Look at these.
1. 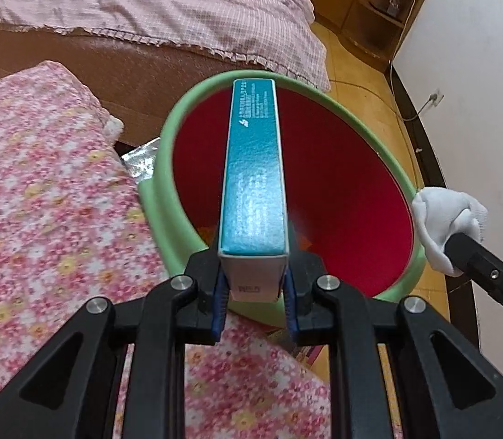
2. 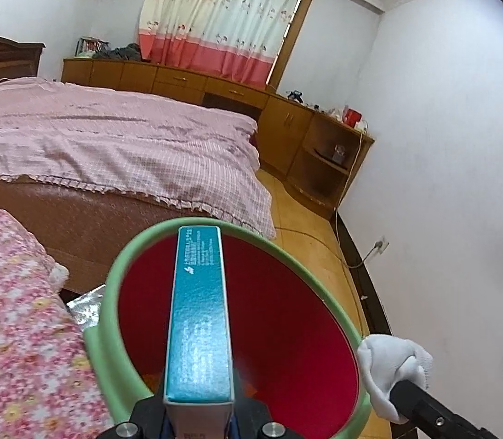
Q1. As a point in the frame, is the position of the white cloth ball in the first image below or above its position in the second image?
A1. above

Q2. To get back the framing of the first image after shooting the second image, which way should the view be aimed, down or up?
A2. down

